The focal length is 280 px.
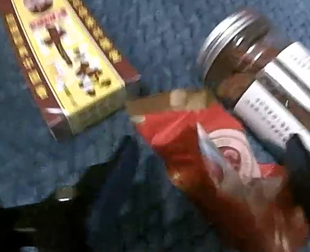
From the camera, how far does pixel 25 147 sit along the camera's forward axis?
0.503 ft

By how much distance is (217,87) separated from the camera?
0.16m

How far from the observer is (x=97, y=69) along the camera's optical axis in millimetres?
158

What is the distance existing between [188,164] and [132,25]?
0.420ft

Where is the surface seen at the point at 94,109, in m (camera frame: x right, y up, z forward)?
(-0.034, 0.008, 0.154)

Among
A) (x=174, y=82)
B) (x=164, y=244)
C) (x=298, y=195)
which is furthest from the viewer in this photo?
(x=174, y=82)

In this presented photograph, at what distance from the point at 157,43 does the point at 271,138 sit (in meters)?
0.10

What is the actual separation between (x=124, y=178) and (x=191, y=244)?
2.41 inches

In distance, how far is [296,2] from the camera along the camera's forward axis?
9.04 inches

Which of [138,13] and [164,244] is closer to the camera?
[164,244]

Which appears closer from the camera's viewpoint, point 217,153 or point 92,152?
point 217,153

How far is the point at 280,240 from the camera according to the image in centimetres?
9.6

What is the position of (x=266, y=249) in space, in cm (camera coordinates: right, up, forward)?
(4.0, -5.1, 9.7)

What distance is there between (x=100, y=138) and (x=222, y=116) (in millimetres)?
76

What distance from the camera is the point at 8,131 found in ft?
0.51

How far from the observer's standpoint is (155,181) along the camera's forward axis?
153 millimetres

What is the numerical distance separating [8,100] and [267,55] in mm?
159

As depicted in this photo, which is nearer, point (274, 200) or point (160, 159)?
point (274, 200)

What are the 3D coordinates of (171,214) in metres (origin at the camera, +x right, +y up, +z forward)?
(0.007, -0.048, 0.145)

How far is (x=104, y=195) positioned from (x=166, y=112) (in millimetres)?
45

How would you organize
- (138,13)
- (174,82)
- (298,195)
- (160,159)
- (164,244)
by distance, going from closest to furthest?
(298,195)
(164,244)
(160,159)
(174,82)
(138,13)

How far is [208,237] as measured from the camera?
0.14m

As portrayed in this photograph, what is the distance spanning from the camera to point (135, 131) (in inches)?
6.53
